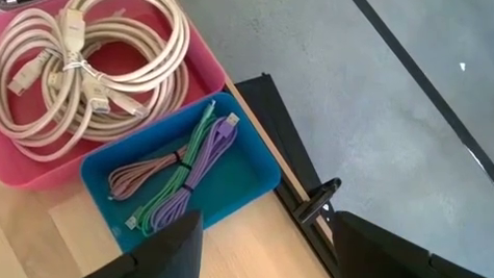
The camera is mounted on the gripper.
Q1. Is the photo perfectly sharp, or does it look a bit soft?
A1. The photo looks a bit soft, with fine details slightly blurred.

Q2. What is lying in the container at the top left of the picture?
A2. It is a bundle of coiled, whitish cables with plugs on their ends.

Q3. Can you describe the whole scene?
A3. Two open bins, one pinkish-red and one blue, sit on a light wooden surface and hold bundled cables. The larger cables are whitish, while the smaller bundles are brownish, green and purple. A grey floor with a dark line fills the right side, and dark gripper parts show at the bottom edge.

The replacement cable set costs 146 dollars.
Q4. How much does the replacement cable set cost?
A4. The replacement cable set costs 146 dollars.

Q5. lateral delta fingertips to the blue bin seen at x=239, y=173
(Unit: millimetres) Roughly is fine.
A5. Best guess: 12 millimetres to the left.

